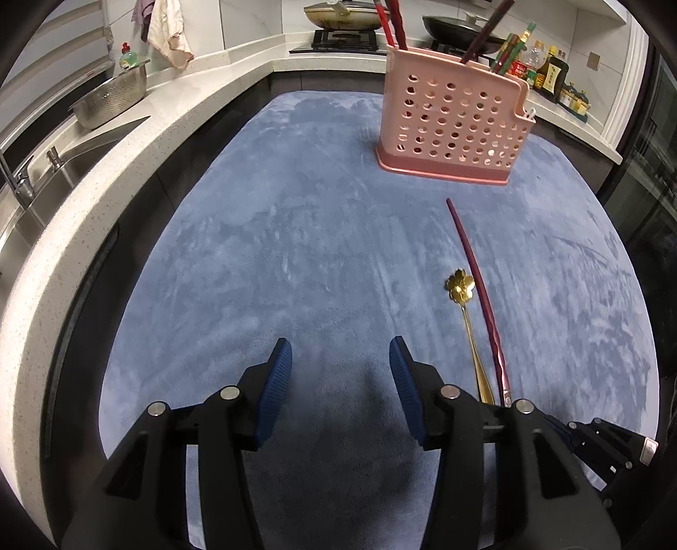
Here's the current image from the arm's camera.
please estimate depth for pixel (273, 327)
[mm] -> 184
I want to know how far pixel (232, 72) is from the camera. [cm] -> 44.6
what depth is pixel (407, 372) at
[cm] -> 9.3
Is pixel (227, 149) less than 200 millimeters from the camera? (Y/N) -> N
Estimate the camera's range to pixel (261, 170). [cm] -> 28.8
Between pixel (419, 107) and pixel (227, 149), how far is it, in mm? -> 267
